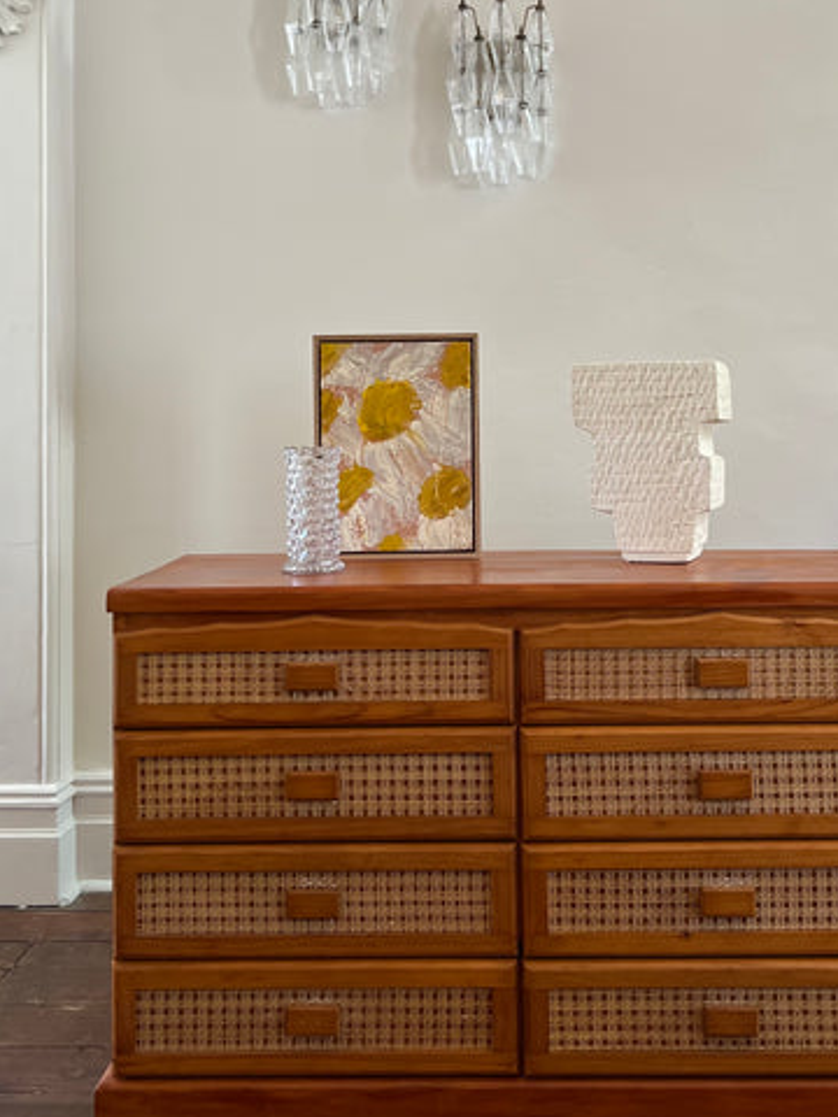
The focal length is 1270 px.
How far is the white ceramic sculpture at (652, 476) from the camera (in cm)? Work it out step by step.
Endpoints: (651, 363), (651, 564)
Physical size ≈ 35.6 cm
Apparent size = 564 − 363 = 201 px
Distance from the camera = focal length × physical size / apparent size = 1270 × 35.6 / 201 = 224.9 cm
